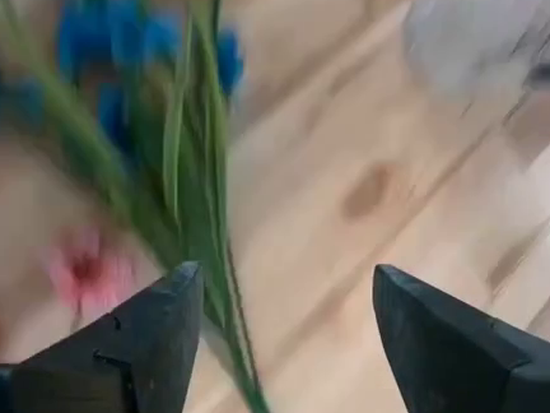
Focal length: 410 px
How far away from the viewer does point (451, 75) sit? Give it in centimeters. 22.5
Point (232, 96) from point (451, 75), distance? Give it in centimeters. 12.6
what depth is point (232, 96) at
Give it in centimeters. 17.3
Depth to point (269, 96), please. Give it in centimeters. 18.1
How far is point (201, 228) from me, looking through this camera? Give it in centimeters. 16.7
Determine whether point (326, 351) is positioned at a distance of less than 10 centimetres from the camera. no
